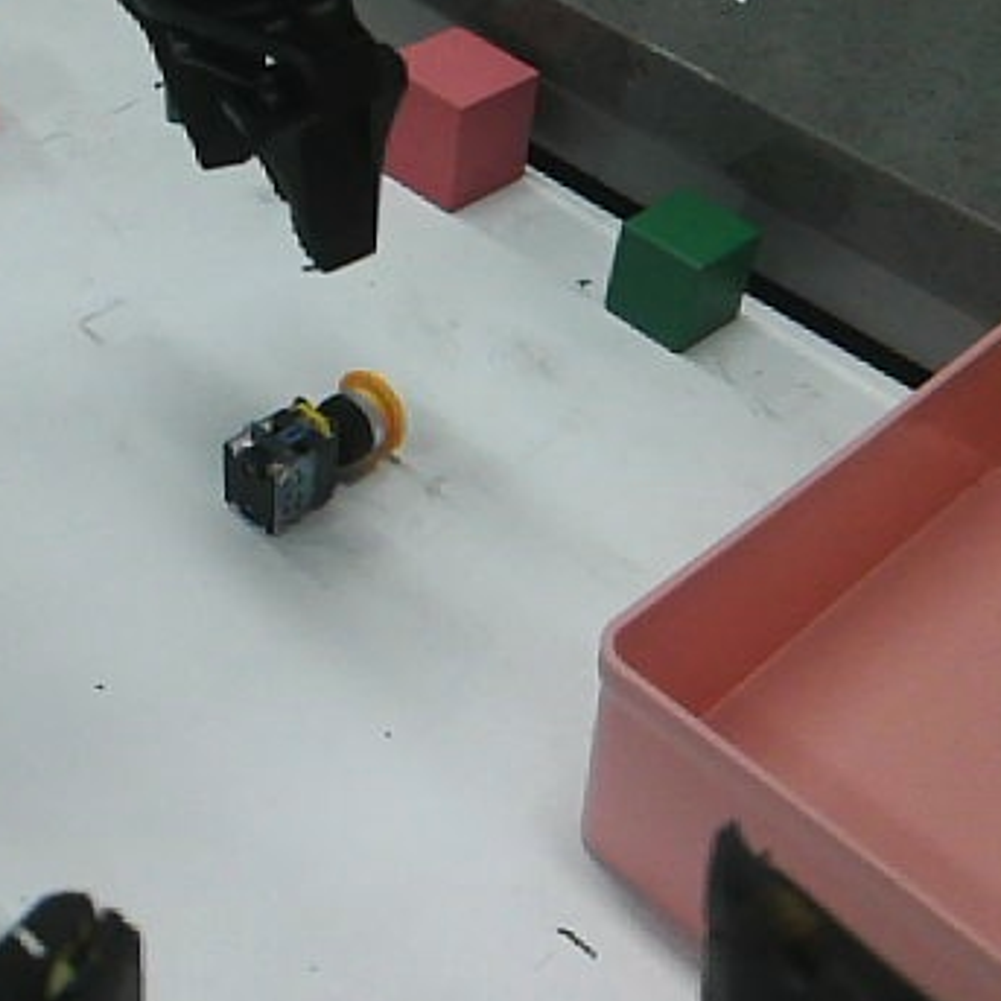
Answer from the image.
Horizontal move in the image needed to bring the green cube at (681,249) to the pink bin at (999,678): right.
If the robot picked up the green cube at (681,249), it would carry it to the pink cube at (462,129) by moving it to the left in the frame.
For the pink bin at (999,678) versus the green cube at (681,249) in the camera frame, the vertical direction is down.
